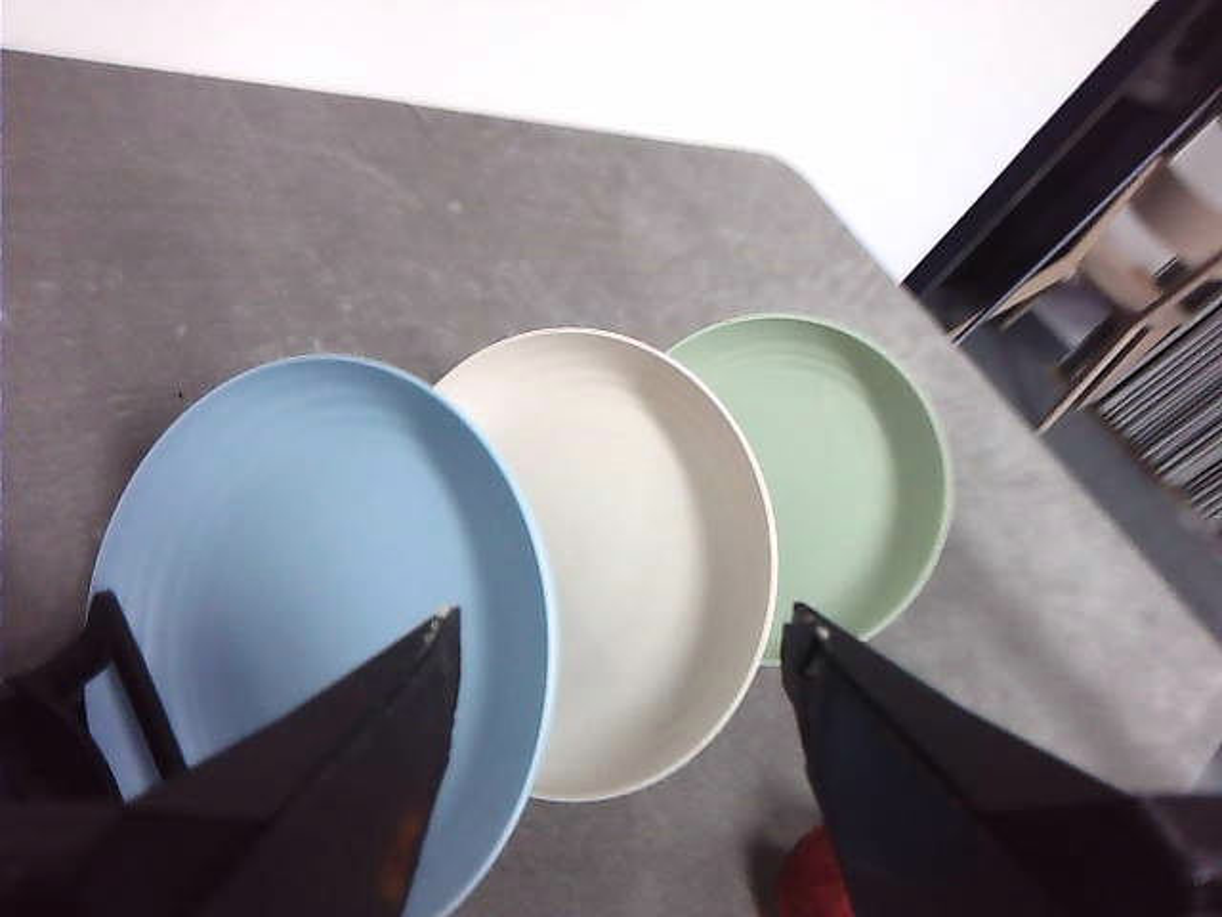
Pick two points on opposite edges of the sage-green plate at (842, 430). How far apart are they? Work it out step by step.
True size ≈ 18.6 cm
Edges: (783, 316), (879, 630)
Size in pixels = sqrt((879 - 783)^2 + (630 - 316)^2) = 328 px
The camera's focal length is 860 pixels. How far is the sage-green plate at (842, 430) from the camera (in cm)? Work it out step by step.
Depth = focal length * true size / size in pixels = 860 * 18.6 / 328 = 48.8 cm
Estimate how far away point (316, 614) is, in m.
0.325
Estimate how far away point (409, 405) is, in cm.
30.7
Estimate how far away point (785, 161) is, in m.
1.137
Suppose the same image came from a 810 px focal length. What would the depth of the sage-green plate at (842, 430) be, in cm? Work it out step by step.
Depth = focal length * true size / size in pixels = 810 * 18.6 / 328 = 45.9 cm
